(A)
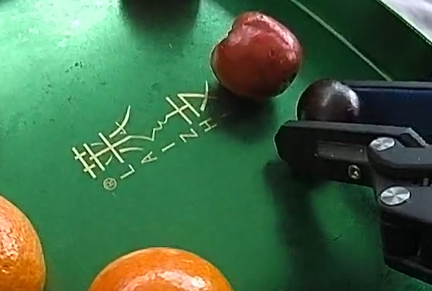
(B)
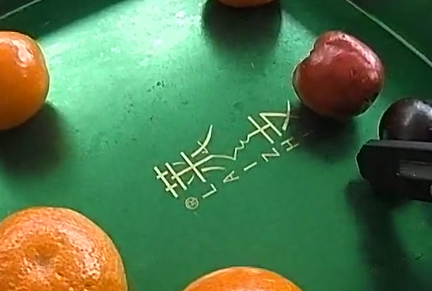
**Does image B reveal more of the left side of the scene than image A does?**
yes

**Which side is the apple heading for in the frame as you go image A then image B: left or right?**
right

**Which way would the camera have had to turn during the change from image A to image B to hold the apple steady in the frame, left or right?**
right

